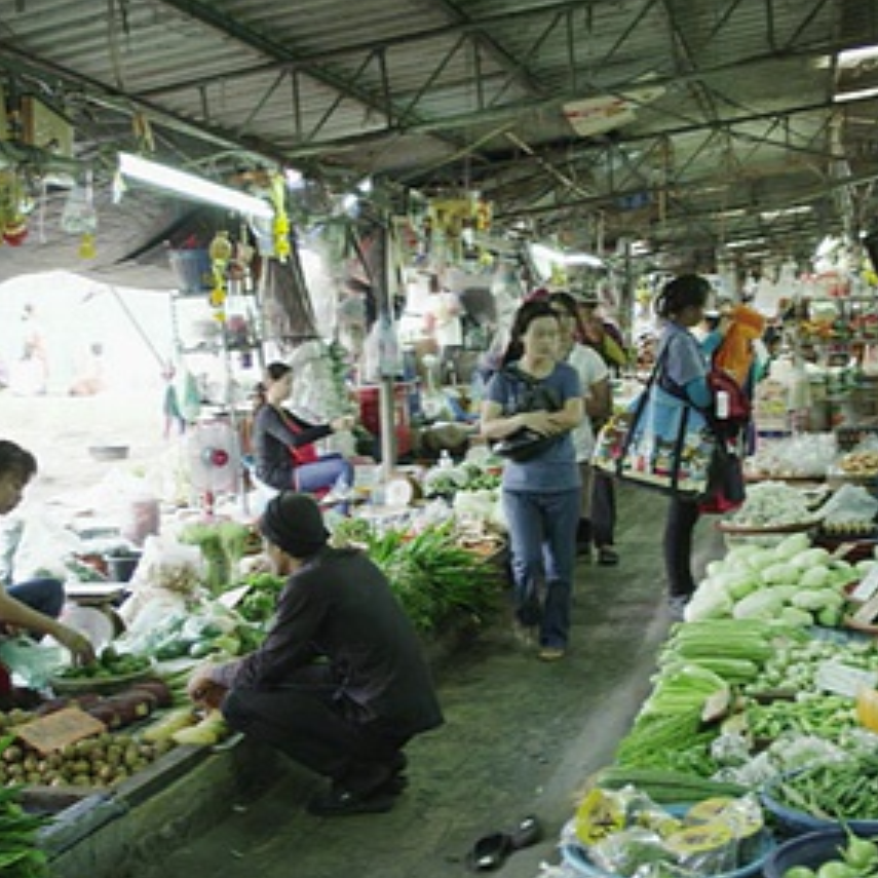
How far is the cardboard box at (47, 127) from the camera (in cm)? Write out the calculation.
Endpoints: (24, 114), (74, 151)
Physical span: about 33.8 cm
Span in pixels = sqrt((74 - 24)^2 + (151 - 114)^2) = 62 px
Focal length: about 1200 px
Distance = focal length * physical span / span in pixels = 1200 * 33.8 / 62 = 654.2 cm
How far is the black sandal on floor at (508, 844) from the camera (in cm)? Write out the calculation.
Endpoints: (469, 865), (540, 819)
Physical span: about 33.4 cm
Span in pixels = sqrt((540 - 469)^2 + (865 - 819)^2) = 85 px
Distance = focal length * physical span / span in pixels = 1200 * 33.4 / 85 = 471.5 cm
